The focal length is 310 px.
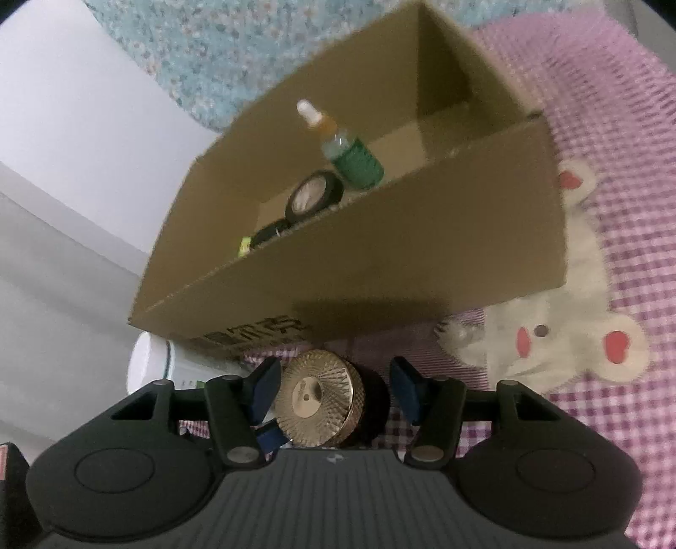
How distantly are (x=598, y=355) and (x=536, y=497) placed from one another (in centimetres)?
11.4

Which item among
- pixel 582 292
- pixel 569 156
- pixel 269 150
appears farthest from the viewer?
pixel 269 150

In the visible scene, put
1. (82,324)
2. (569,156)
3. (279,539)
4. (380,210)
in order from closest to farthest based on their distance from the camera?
(279,539) → (380,210) → (569,156) → (82,324)

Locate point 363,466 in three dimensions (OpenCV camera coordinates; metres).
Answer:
(0.005, 0.033, 0.052)

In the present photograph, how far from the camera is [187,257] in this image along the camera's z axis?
11.49 inches

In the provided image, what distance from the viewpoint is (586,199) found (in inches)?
5.48

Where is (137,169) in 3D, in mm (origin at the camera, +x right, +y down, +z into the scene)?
(-576, -343, 734)

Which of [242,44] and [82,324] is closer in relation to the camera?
[242,44]

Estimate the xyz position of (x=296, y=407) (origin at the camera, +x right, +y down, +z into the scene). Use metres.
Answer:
(-0.022, 0.064, 0.162)

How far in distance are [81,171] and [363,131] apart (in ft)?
2.607

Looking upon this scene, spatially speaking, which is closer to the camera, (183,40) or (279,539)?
(279,539)

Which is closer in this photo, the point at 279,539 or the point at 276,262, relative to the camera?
the point at 279,539

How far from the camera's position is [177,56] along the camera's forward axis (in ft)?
2.319

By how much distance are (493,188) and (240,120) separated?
28.1 centimetres

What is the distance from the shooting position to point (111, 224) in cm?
67.7

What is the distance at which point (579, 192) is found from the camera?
0.143 metres

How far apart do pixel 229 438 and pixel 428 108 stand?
0.961 ft

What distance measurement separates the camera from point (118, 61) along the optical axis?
0.644 metres

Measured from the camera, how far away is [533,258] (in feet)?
0.372

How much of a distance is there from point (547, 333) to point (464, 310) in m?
0.048

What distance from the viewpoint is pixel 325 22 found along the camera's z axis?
0.597 m

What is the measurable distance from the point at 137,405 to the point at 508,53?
381mm

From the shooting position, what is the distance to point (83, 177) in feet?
1.986
